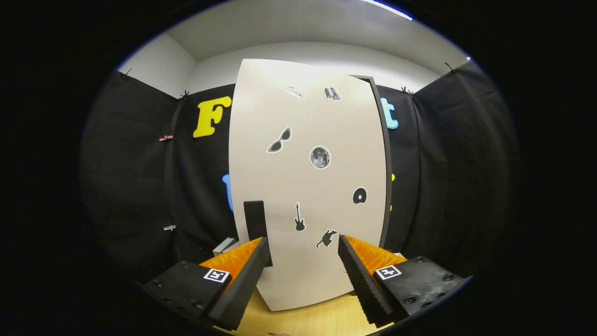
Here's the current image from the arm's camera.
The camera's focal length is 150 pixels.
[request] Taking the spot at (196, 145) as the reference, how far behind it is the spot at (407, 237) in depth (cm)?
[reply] Approx. 12.5 centimeters
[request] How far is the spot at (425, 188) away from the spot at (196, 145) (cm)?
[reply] Approx. 163.8 centimeters
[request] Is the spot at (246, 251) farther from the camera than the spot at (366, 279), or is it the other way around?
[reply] The spot at (246, 251)
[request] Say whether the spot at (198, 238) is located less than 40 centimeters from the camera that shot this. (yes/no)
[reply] No
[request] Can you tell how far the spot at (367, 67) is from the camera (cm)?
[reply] Approx. 88.8 centimeters
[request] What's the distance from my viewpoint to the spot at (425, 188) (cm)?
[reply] Approx. 86.1 centimeters
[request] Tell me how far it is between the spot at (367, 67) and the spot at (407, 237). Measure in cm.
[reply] Approx. 165.0 centimeters
